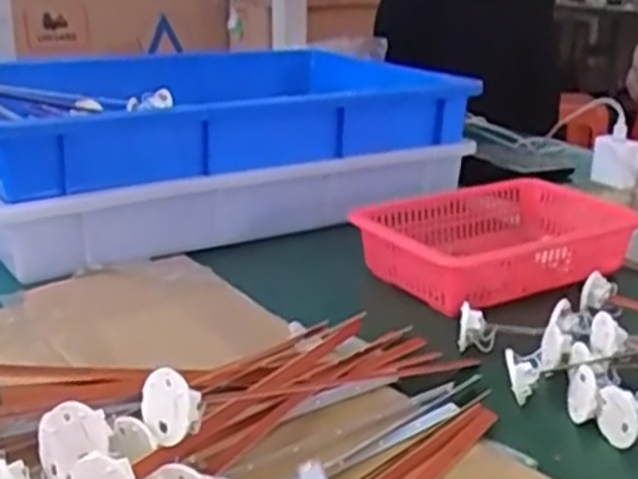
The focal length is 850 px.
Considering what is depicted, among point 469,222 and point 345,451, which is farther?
point 469,222

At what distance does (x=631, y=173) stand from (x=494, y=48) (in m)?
0.65

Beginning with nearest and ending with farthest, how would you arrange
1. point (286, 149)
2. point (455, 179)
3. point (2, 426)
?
point (2, 426)
point (286, 149)
point (455, 179)

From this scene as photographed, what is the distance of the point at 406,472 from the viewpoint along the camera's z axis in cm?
48.9

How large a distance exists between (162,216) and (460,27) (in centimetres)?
81.5

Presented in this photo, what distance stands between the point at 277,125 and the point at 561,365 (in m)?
0.38

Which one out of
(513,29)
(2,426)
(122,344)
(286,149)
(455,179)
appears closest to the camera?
(2,426)

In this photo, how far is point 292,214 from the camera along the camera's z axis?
87.9cm

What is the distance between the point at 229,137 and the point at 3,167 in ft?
0.68

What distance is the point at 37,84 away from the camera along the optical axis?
902 millimetres

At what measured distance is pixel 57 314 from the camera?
2.216 ft

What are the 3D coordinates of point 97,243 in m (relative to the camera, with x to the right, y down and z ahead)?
(-0.198, 0.003, 0.762)

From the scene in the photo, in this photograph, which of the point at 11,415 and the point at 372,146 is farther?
the point at 372,146

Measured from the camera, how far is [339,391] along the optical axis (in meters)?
0.57

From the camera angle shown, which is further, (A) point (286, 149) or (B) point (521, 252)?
(A) point (286, 149)

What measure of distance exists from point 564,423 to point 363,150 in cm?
44.5

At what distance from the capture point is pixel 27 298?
27.13 inches

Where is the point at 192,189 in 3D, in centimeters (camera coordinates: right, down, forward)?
(-11.6, -4.6, 78.1)

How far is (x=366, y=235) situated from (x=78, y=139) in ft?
0.87

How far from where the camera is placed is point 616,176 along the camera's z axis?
0.93 m

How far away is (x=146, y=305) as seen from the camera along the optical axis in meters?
0.72

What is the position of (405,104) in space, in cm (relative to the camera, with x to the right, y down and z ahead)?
(9.2, -14.4, 90.1)

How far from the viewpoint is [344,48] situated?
124.1cm
